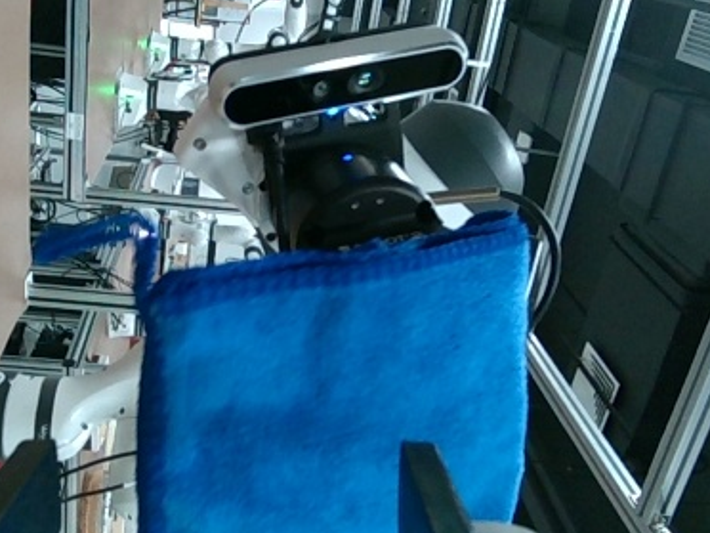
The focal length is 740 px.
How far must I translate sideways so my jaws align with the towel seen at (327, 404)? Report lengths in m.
0.025 m to the right
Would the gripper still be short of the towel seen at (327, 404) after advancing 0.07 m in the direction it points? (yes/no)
no
